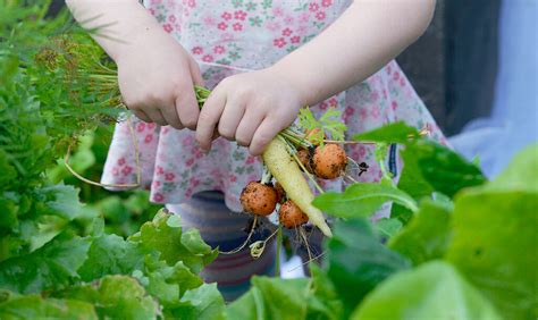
depth of the bunch of carrots near (x=277, y=156)
A: 119.8cm B: 194.4cm C: 73.8cm
A: 119.8cm
is the spot at pixel (x=510, y=179) further away than 50cm from cam
A: Yes B: No
A: Yes
Compare the green leaf near (x=362, y=200) with the spot at pixel (x=523, y=170): which one is closer to the camera?
A: the green leaf near (x=362, y=200) B: the spot at pixel (x=523, y=170)
B: the spot at pixel (x=523, y=170)
